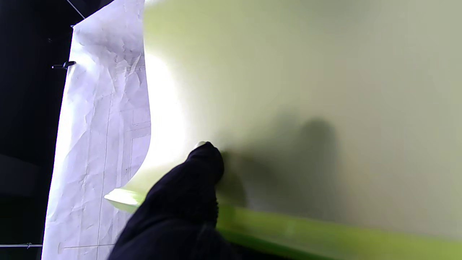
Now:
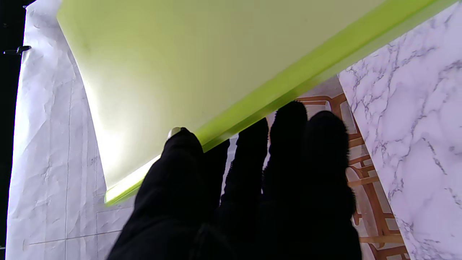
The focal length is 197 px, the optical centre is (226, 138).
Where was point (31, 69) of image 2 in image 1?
[75, 82]
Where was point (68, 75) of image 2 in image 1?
[108, 89]
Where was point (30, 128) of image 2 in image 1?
[71, 136]
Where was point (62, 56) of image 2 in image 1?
[104, 71]
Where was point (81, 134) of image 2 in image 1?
[117, 144]
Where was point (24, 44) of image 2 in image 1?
[70, 59]
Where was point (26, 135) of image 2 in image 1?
[67, 143]
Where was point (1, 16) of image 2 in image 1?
[46, 31]
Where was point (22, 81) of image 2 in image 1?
[66, 93]
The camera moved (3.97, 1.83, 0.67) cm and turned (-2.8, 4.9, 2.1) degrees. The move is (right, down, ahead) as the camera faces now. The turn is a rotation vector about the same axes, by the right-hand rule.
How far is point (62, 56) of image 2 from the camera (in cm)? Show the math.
Match in image 1: (104, 71)
Lens distortion: small
Corrected for the turn = (104, 71) rotated by (2.8, -4.9, -2.1) degrees = (74, 61)
Parallax in x = 74 - 62 = 12 px
Pixels from centre = 74 - 226 = -152 px
Depth = (focal length × move right - pixels from centre × move ahead) / parallax = (197 × 3.97 - (-152) × 0.67) / 12 = (782.09 - (-101.84)) / 12 = 883.93 / 12 = 73.7 cm
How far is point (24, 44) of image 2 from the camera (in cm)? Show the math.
Match in image 1: (70, 59)
Lens distortion: too large to triangulate
Depth ≈ 80.3 cm
